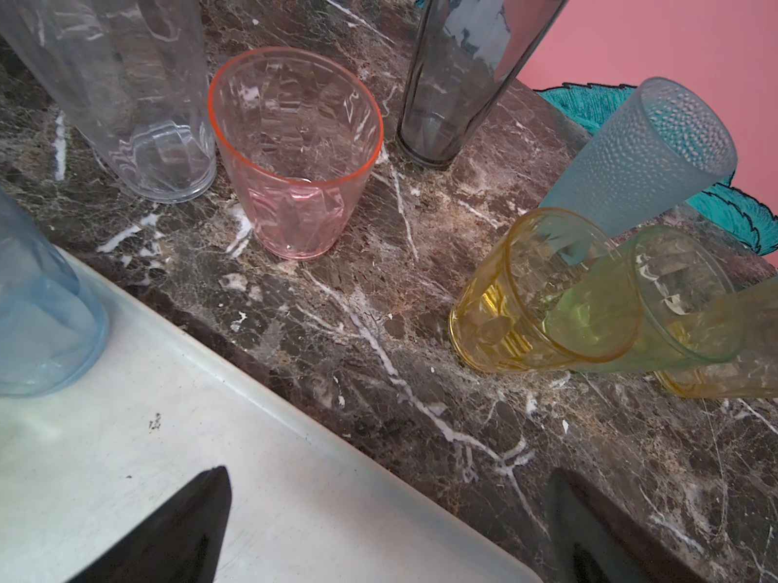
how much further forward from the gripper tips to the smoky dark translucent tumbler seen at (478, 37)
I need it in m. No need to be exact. 0.19 m
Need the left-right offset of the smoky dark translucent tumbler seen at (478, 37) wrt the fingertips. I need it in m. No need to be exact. 0.06 m right
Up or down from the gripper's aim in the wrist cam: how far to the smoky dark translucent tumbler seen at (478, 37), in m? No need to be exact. 0.13 m up
